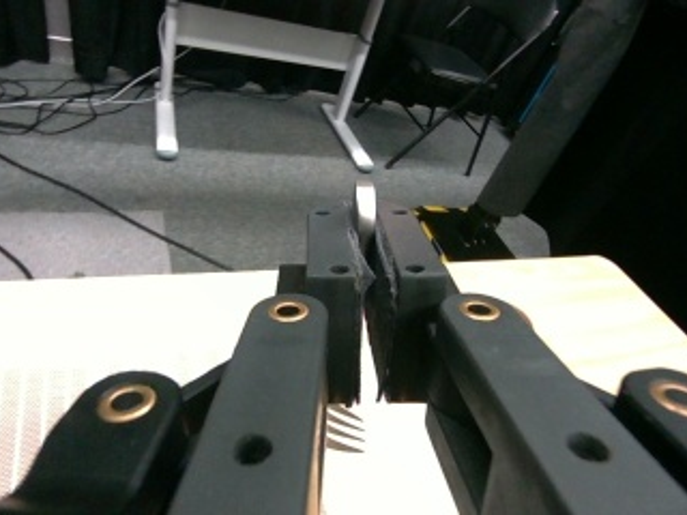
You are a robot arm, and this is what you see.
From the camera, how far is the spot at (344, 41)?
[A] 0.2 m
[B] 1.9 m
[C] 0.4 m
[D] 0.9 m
B
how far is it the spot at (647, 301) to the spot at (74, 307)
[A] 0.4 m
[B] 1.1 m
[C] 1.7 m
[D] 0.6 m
D
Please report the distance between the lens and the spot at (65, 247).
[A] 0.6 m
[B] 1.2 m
B
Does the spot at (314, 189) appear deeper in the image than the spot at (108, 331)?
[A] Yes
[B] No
A
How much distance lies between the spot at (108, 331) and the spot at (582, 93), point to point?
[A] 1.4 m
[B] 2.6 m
A
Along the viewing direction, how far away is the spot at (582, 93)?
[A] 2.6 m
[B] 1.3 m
B
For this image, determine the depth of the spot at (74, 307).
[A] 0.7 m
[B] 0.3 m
B
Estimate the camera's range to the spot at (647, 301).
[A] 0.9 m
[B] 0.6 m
B
